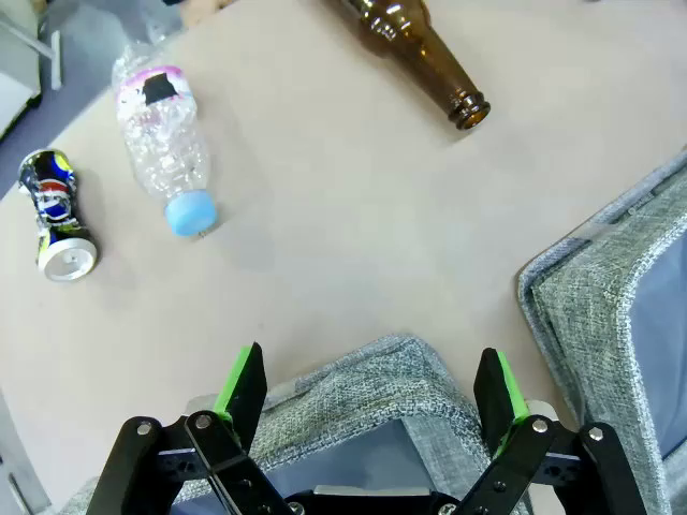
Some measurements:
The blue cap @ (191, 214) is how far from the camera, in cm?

~22.8 cm

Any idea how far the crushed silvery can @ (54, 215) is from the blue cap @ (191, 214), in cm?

~13.5 cm

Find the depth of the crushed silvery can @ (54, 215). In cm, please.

~24.5 cm

